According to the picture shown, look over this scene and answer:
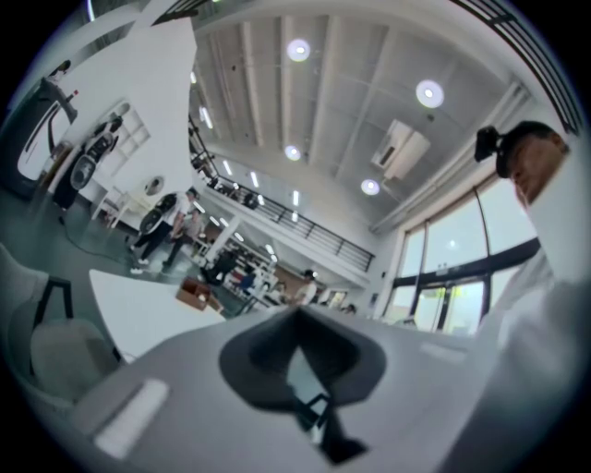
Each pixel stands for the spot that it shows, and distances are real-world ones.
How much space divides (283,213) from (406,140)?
457.9 cm

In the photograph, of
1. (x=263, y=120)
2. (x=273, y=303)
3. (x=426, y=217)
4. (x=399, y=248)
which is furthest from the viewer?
(x=263, y=120)

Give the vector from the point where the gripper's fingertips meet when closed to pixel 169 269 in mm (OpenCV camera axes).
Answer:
(-2765, 639, 2254)

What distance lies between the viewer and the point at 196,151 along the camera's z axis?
416.5 cm

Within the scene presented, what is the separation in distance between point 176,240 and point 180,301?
2.933 metres

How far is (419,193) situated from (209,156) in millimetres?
7388

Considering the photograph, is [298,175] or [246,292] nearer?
[246,292]

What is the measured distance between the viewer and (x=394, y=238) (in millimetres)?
3971

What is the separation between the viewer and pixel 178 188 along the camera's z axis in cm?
297.7

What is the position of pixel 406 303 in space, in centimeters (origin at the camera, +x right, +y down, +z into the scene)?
(255.8, 153.9, 256.8)

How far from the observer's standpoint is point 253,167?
19.684 ft

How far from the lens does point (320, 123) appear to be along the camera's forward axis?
13.401ft

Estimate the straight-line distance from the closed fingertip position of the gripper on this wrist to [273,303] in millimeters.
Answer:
2565

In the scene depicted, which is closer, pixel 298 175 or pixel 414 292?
pixel 414 292

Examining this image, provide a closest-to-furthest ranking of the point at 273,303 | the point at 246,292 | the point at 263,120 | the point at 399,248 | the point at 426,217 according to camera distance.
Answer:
1. the point at 273,303
2. the point at 426,217
3. the point at 399,248
4. the point at 246,292
5. the point at 263,120

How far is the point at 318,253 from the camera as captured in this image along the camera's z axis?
14.912 feet

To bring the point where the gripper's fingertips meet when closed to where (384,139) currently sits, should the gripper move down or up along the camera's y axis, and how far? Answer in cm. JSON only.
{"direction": "up", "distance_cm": 252.2}

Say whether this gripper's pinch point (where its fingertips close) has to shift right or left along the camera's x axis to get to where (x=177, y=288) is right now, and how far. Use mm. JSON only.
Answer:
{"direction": "left", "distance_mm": 759}

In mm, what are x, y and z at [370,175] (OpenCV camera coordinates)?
(2770, -2306, 4620)

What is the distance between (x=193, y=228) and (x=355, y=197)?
5.724 m

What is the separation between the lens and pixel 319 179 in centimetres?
574.6

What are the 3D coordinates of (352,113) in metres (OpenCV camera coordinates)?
(1.719, -3.854, 3.295)

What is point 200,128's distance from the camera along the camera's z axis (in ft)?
18.208

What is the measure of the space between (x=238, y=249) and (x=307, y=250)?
239.2cm

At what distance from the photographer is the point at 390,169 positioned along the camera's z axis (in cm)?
319.5

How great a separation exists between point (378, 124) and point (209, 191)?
6636mm

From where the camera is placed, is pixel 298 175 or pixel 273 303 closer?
pixel 273 303
